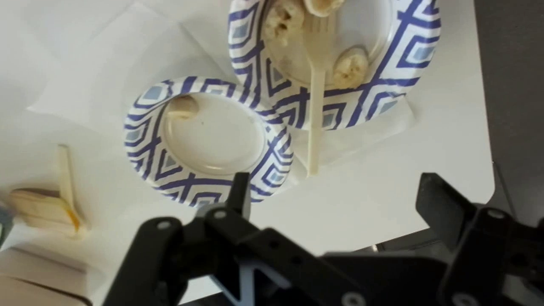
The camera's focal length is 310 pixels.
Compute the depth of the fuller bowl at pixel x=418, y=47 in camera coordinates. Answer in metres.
0.23 m
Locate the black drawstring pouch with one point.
no black drawstring pouch visible
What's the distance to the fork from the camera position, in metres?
0.26 m
